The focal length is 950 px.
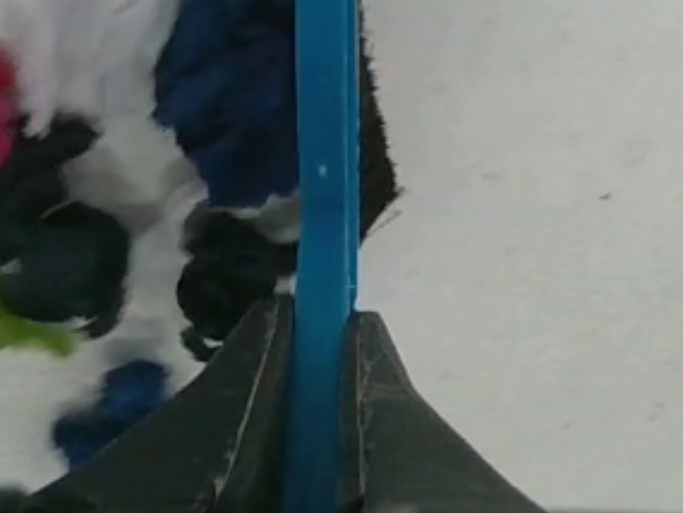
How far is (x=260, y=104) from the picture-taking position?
0.201 m

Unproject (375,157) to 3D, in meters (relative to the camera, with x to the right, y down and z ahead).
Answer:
(0.008, -0.025, 0.235)

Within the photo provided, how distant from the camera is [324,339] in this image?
4.82 inches

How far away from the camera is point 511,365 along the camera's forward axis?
0.984 feet

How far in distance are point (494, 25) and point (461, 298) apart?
0.083m

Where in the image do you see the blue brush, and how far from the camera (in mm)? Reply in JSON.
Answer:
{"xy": [327, 65], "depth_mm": 133}

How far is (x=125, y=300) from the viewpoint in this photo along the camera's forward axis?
24.1 centimetres

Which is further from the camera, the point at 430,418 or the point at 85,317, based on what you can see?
the point at 85,317

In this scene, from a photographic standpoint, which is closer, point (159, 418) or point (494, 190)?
point (159, 418)

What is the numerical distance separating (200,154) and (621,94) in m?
0.121

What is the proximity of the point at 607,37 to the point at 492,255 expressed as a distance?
2.71 inches

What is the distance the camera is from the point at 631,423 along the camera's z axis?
0.335 metres

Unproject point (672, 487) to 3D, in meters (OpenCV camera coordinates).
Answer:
(0.127, 0.089, 0.364)

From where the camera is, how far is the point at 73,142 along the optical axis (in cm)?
21.2

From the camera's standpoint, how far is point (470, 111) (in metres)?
0.245

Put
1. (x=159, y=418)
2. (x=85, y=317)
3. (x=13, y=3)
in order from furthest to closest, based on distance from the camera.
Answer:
(x=85, y=317), (x=13, y=3), (x=159, y=418)

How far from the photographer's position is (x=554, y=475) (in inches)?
13.23

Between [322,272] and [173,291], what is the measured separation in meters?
0.122
